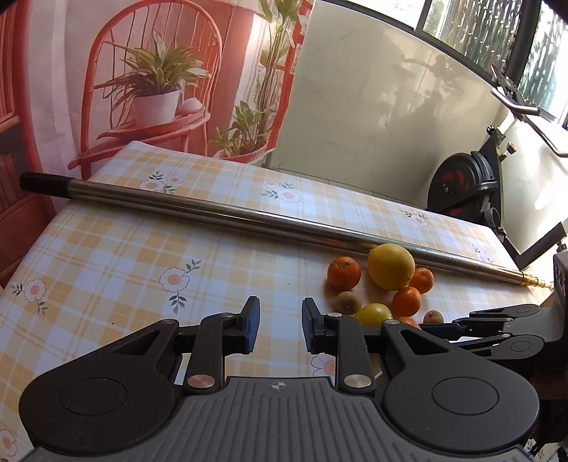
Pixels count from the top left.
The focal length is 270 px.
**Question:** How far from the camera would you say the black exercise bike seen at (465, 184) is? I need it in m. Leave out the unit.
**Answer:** 1.067

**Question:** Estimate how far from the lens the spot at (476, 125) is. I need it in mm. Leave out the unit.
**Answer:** 1205

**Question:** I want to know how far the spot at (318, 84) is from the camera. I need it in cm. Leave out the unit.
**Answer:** 113.6

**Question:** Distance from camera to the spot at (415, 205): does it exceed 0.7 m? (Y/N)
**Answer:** Y

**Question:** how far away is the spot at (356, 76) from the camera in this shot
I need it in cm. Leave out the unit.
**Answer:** 110.6

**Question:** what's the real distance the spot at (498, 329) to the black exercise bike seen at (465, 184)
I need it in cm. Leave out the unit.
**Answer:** 118.4

